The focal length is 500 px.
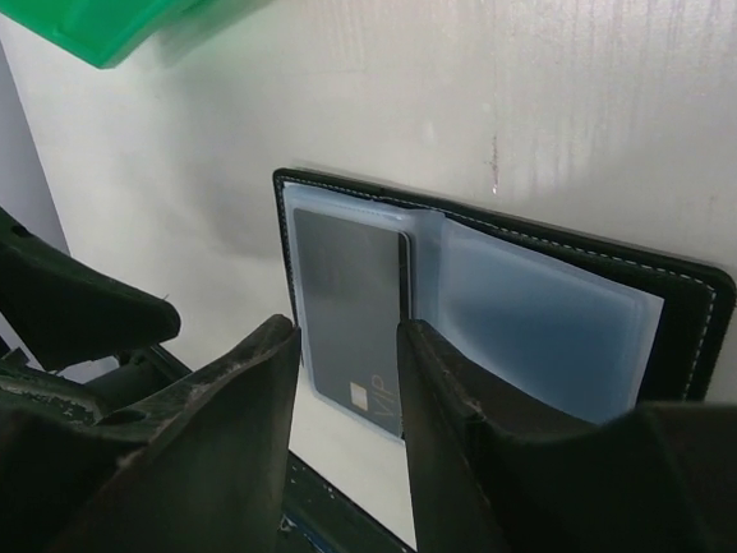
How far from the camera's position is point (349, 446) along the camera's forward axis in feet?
0.830

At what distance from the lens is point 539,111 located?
4.90 inches

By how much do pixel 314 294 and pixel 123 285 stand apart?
8.2 centimetres

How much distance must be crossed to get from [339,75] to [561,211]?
0.291 feet

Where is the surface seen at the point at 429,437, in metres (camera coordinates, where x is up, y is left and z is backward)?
(-0.029, -0.011, -0.091)

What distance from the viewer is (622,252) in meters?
0.118

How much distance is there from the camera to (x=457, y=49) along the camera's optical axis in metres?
0.134

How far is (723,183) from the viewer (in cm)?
10.3

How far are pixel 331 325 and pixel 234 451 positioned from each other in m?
0.128

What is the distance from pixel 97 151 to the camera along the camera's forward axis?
1.260 feet

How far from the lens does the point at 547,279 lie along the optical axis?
0.425 ft

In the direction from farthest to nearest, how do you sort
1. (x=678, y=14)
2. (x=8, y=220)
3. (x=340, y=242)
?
(x=8, y=220), (x=340, y=242), (x=678, y=14)

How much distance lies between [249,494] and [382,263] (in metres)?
0.096

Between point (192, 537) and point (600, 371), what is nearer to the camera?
point (192, 537)

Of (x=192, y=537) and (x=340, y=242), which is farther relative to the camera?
(x=340, y=242)

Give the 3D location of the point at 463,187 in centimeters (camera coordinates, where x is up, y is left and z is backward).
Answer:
(2.7, -2.8, -14.9)

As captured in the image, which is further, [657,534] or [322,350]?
[322,350]

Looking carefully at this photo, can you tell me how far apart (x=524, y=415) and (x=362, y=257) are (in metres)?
0.106

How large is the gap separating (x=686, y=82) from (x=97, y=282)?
20.9cm

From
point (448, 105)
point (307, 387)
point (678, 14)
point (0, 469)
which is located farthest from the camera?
point (307, 387)

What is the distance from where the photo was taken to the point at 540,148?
0.128 m

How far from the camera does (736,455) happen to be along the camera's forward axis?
3.2 cm

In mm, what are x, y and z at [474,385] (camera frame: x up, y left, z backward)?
(-19, -19, -91)
